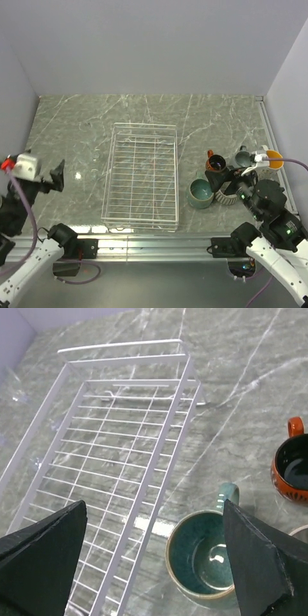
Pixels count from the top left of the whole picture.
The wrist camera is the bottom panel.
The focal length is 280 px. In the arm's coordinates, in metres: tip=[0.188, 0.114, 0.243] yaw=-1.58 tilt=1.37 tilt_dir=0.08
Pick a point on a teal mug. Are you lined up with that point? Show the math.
Teal mug: pixel (202, 560)
Where the gripper would land if lowered vertically: (238, 570)
Error right in the picture ≈ -0.042 m
Error up in the picture ≈ 0.015 m
Picture right, in the arm's axes = (cos(yaw), sin(yaw)) = (cos(-1.58), sin(-1.58)) = (-0.009, -1.000)
Picture up, in the arm's axes = (-sin(yaw), cos(yaw)) = (1.000, -0.009)
Move = error right · picture right + error up · picture up = -0.042 · (-0.009, -1.000) + 0.015 · (1.000, -0.009) = (0.015, 0.042) m
Goal = tip + move = (0.188, 0.114) + (0.015, 0.042) = (0.203, 0.156) m
Distance to move = √(0.015² + 0.042²) = 0.045 m
Lined up (within 0.02 m)? 0.045 ≥ 0.02, so no
